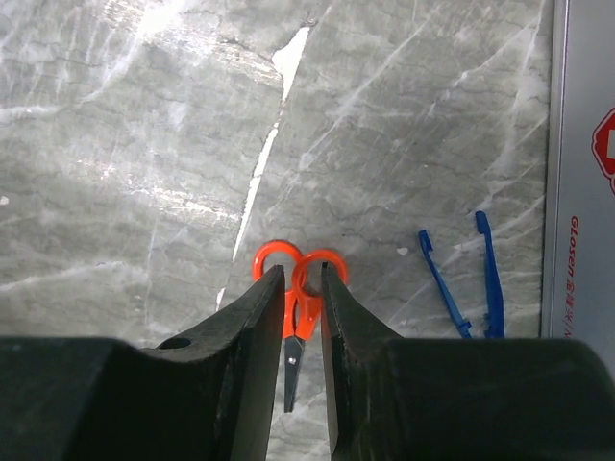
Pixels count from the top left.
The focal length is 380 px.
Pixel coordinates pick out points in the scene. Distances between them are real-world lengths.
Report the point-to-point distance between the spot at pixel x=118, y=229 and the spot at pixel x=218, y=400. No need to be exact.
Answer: Around 13 centimetres.
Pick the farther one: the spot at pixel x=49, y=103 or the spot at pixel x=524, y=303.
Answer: The spot at pixel x=524, y=303.
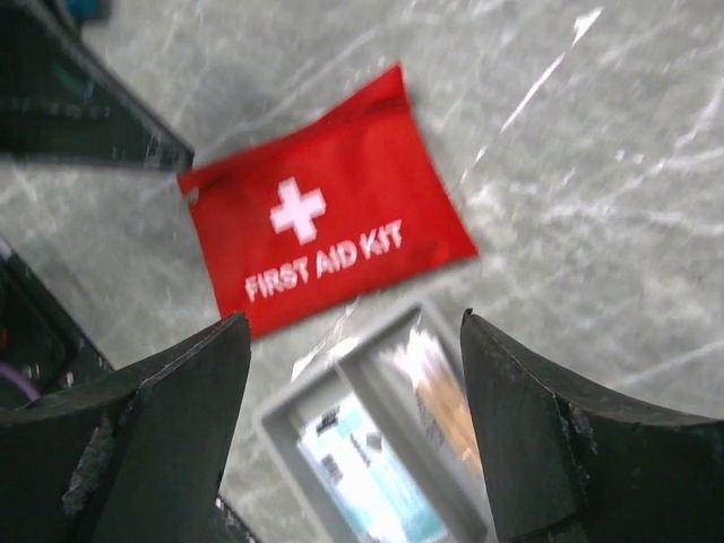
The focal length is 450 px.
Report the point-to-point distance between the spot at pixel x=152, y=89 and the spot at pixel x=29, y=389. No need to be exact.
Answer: Around 27 centimetres.
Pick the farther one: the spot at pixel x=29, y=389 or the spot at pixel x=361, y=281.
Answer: The spot at pixel x=29, y=389.
